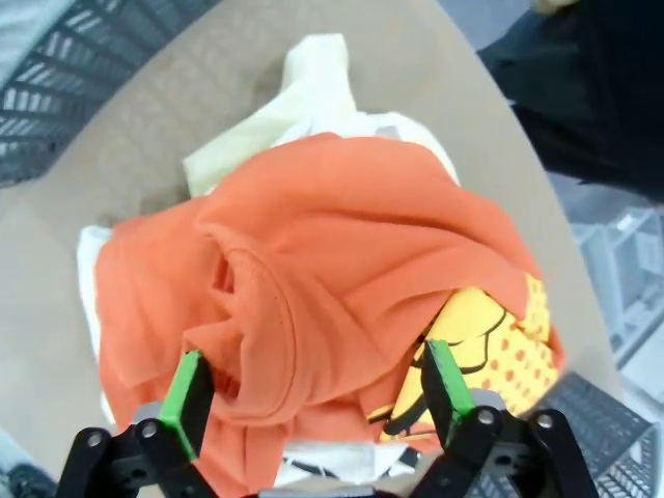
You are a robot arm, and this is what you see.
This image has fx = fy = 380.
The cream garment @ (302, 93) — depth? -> 19.7 centimetres.
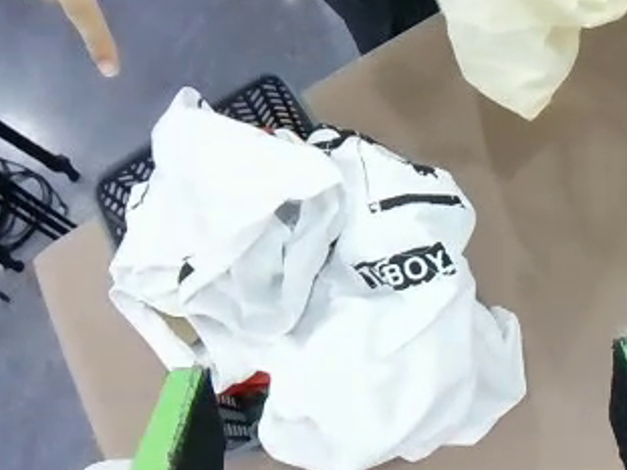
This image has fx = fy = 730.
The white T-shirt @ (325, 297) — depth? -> 56.4 centimetres.
